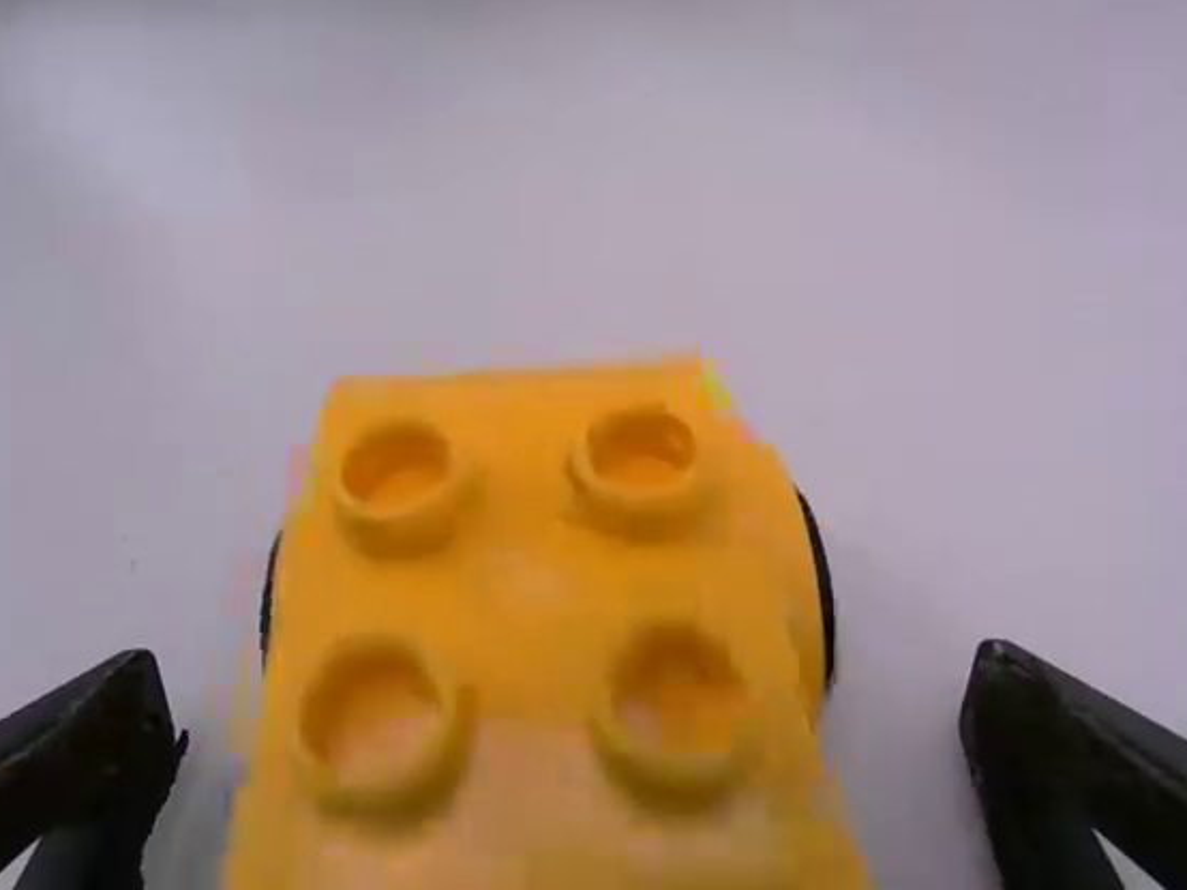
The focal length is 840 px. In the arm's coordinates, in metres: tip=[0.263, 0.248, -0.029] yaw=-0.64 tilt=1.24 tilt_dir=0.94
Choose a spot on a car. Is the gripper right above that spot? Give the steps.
Car: at (528, 592)
Going straight down, the gripper lands at: (568, 693)
Offset right in the picture ≈ -0.002 m
Offset up in the picture ≈ -0.004 m
Picture right, in the arm's axes = (cos(yaw), sin(yaw)) = (cos(-0.64), sin(-0.64)) = (0.802, -0.597)
Picture up, in the arm's axes = (-sin(yaw), cos(yaw)) = (0.597, 0.802)
Move = offset right × picture right + offset up × picture up = -0.002 × (0.802, -0.597) + (-0.004) × (0.597, 0.802) = (-0.004, -0.002) m
New position = tip + move = (0.263, 0.248) + (-0.004, -0.002) = (0.259, 0.246) m
Length of the move = √((-0.004)² + (-0.002)²) = 0.004 m
Lined up (within 0.02 m)? 0.004 < 0.02, so yes
